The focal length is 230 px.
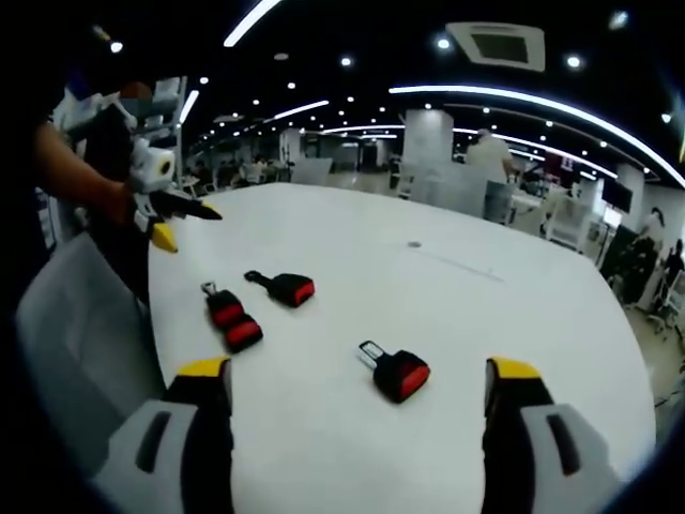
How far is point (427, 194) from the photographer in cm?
123.3

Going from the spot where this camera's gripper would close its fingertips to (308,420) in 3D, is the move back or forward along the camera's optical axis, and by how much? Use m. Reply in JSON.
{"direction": "forward", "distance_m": 0.051}

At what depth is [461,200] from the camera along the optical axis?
109.8 cm

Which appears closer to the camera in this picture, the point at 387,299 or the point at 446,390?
the point at 446,390

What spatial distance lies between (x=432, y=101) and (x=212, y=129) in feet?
18.62

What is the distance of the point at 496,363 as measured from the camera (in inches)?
3.24

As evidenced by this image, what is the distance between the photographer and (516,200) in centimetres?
215.5

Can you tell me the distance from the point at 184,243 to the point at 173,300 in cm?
33.3

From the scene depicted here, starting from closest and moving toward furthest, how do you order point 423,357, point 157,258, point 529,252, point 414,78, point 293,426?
point 293,426, point 423,357, point 157,258, point 529,252, point 414,78

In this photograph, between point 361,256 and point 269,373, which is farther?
point 361,256

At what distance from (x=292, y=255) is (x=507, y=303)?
0.47 m

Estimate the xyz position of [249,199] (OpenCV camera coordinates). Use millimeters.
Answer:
(-566, -359, 1155)

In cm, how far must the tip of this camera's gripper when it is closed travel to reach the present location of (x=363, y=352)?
14.0

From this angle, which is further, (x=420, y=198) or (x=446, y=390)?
(x=420, y=198)

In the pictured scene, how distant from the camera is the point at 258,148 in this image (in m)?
5.47

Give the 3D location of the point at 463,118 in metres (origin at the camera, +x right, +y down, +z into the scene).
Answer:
(2.709, -3.455, 4.077)

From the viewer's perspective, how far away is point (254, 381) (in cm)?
21.0

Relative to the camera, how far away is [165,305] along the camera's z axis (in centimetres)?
30.3

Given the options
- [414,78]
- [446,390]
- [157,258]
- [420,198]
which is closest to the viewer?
[446,390]

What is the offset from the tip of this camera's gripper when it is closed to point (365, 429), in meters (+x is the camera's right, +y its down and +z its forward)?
(0.010, 0.094, 0.044)

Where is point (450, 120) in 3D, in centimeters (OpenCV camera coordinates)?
(224.5, -321.3, 399.1)

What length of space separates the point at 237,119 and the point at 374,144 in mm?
3886

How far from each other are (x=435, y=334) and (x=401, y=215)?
0.67m

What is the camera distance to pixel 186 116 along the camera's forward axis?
3.49 meters

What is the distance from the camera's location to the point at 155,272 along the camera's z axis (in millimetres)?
399

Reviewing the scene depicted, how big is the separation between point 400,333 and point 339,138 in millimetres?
6321

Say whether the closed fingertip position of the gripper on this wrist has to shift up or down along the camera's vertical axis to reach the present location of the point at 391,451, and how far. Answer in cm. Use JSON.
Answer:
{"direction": "down", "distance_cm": 10.6}
